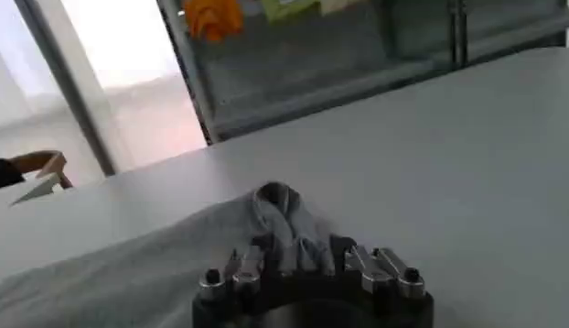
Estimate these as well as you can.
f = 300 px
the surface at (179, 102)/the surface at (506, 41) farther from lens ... the surface at (179, 102)
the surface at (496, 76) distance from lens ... 561 millimeters
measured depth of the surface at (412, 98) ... 562 millimeters
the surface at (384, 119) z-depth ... 491 millimeters
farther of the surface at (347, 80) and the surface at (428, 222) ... the surface at (347, 80)
